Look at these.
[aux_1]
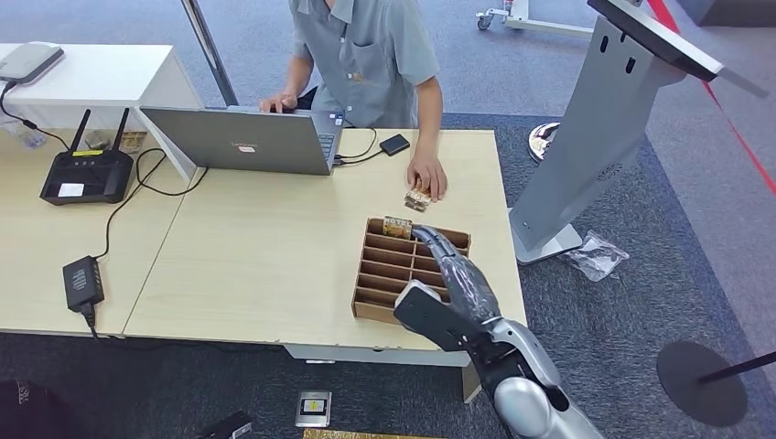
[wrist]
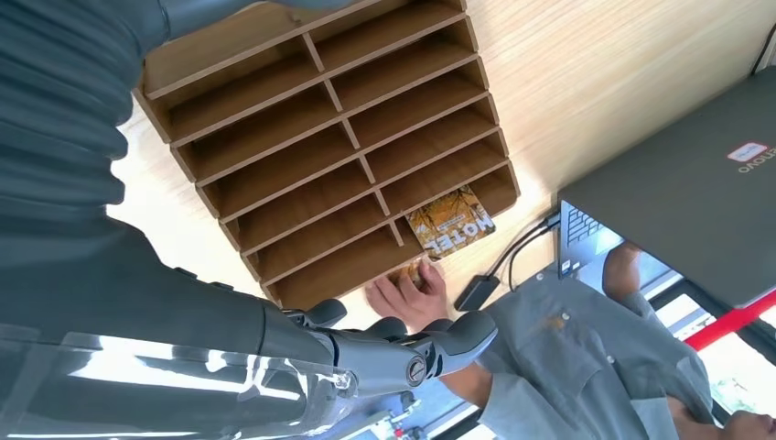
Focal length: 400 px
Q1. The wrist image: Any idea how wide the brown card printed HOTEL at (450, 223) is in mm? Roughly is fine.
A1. 56

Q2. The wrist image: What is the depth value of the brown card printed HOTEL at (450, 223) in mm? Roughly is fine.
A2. 296

